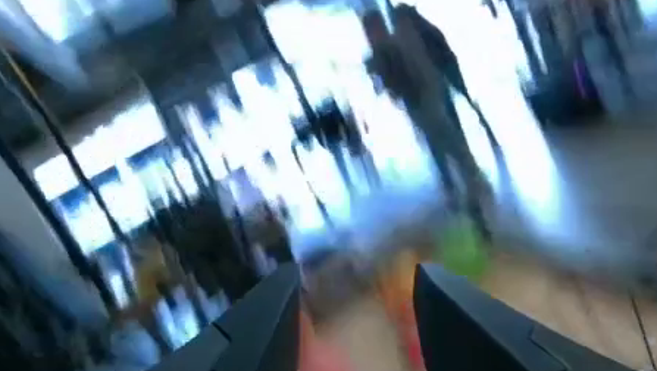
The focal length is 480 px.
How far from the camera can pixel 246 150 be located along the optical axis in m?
3.648

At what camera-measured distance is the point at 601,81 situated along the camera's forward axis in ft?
10.670

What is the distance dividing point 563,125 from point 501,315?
369.6 centimetres

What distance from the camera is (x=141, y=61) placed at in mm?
3525

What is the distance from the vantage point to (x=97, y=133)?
343.1 cm

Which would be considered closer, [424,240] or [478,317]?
[478,317]

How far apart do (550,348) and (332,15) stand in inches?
157.18

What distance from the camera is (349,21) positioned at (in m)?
3.857

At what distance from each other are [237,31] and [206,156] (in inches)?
38.27

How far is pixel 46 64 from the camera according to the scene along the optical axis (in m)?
3.338

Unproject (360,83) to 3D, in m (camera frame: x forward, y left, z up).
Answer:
(3.841, -0.251, 0.794)

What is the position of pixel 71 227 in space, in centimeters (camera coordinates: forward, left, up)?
(330.7, 177.6, -29.0)

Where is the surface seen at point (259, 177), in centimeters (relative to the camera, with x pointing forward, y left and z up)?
(358.2, 50.9, 5.6)

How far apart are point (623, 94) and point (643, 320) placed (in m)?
3.237

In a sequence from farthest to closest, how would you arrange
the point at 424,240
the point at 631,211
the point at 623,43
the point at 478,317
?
the point at 623,43 → the point at 631,211 → the point at 424,240 → the point at 478,317

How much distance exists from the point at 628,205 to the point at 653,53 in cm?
153.9

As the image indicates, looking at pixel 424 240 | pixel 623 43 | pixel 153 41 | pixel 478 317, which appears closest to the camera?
pixel 478 317

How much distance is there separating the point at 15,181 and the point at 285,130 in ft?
6.164

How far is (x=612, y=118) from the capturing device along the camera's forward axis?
3140 mm

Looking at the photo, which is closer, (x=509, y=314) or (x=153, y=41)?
(x=509, y=314)

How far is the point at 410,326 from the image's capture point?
2.222 ft

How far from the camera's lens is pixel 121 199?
3396 mm

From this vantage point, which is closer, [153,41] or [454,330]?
[454,330]
